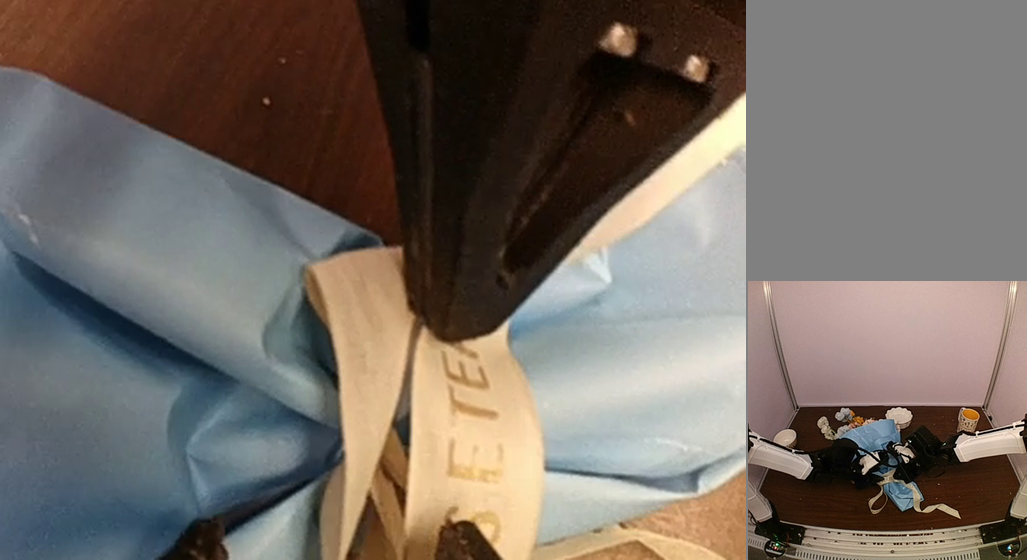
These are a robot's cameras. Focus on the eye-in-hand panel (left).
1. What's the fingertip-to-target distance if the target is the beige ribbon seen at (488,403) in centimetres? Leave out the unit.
3.8
